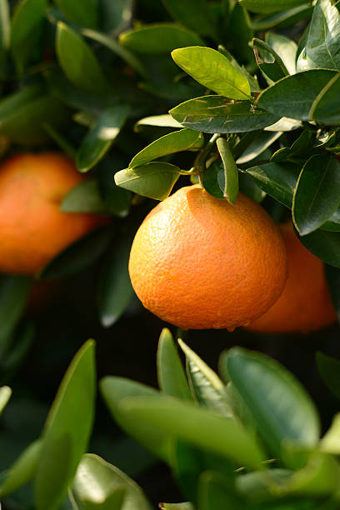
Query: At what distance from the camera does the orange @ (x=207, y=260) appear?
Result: The orange @ (x=207, y=260) sits about 15.2 in away.
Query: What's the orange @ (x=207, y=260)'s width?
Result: It measures about 2.9 in.
